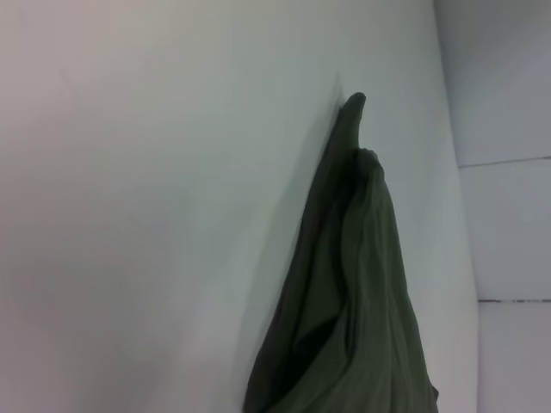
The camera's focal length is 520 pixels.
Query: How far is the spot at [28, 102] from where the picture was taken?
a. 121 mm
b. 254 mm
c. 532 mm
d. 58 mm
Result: a
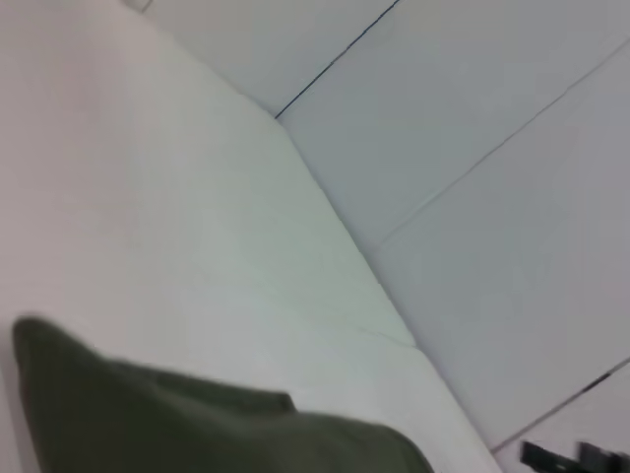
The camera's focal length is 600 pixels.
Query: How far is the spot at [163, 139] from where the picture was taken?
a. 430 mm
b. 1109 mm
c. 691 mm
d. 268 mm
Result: c
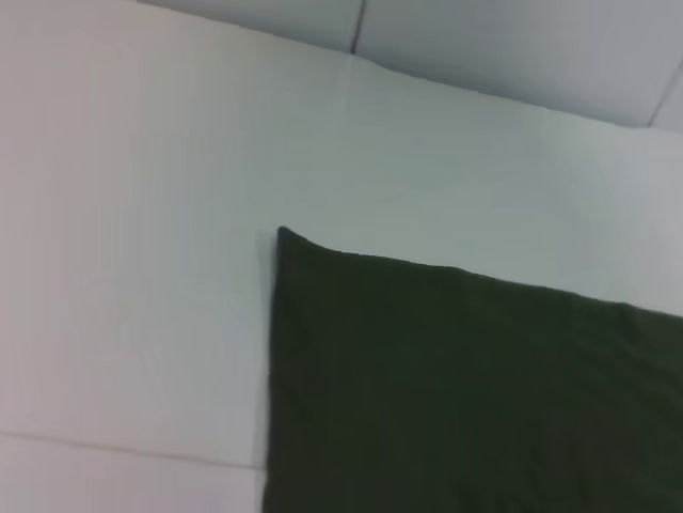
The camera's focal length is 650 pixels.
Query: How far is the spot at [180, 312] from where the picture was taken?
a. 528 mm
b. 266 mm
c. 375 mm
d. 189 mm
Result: c
